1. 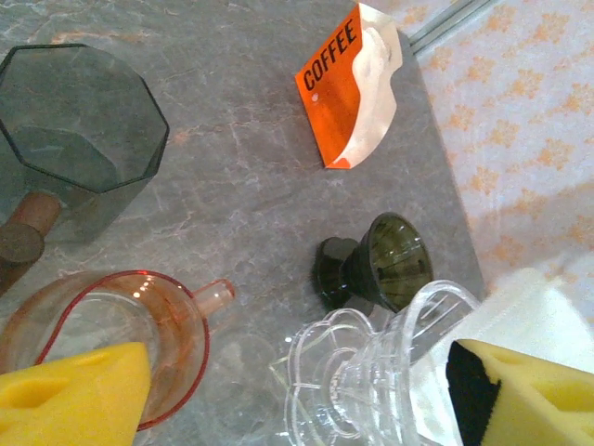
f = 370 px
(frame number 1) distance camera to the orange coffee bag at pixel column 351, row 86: 391 mm
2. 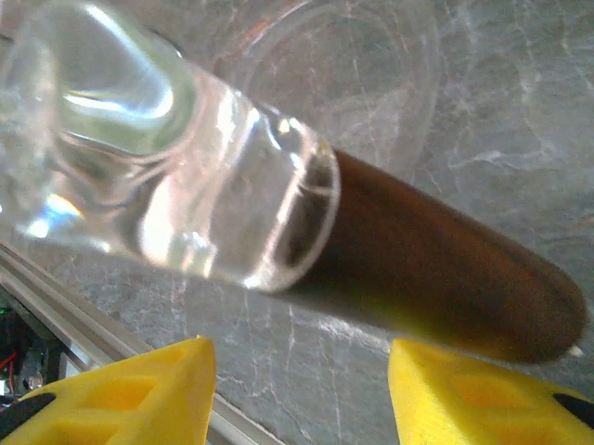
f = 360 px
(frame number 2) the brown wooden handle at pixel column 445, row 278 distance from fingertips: 59 mm
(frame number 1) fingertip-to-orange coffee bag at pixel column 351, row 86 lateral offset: right: 57 mm
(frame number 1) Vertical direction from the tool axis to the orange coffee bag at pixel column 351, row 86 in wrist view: up
